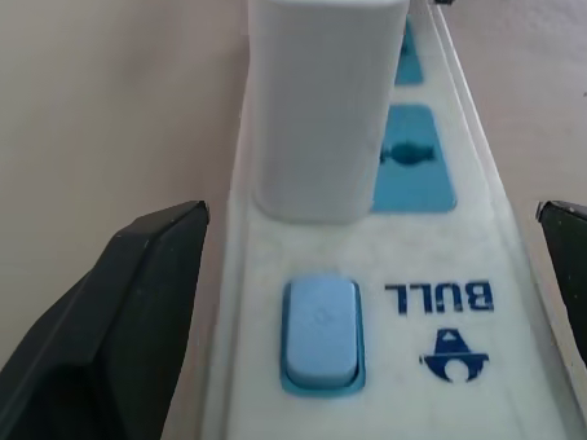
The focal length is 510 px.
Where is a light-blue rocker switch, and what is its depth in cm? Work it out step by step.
Location: (321, 333)
Opposite edges: (323, 275), (323, 395)
Span in pixels = 395 - 275 = 120 px
True span ~ 2.0 cm
Distance = focal length * true span / span in pixels = 510 * 2.0 / 120 = 8.5 cm
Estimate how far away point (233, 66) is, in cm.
18.5
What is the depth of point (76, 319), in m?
0.063
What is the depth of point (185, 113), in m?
0.168
